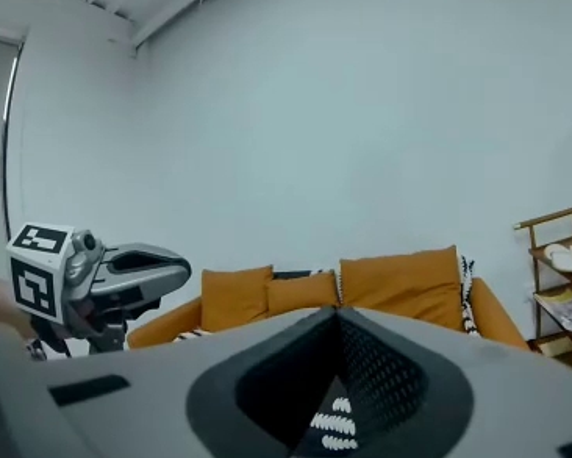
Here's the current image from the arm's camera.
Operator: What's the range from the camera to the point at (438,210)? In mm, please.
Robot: 988 millimeters.
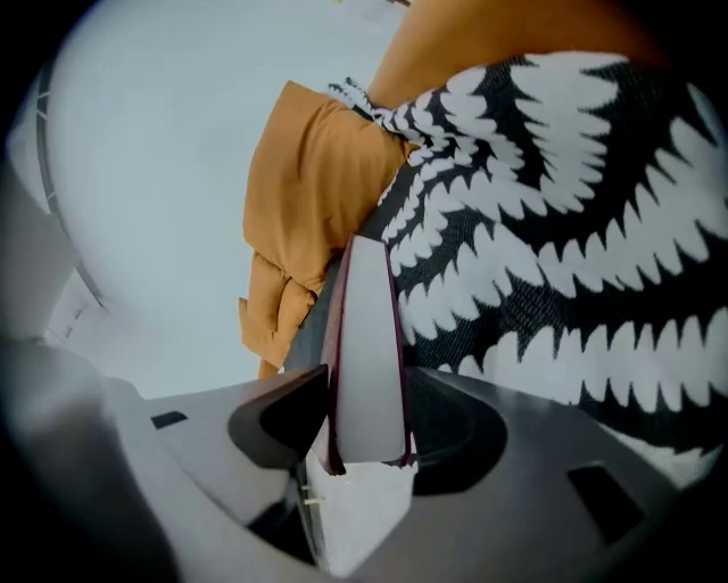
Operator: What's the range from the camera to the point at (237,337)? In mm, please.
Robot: 1164 millimeters.
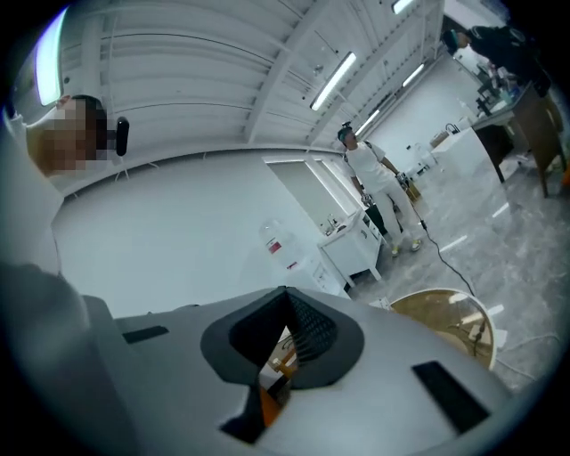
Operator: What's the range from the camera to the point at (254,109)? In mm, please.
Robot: 1720 millimeters.
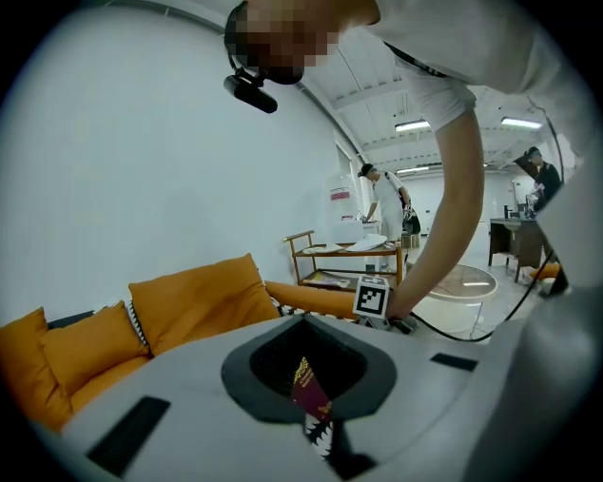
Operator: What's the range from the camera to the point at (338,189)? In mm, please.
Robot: 1376 millimeters.
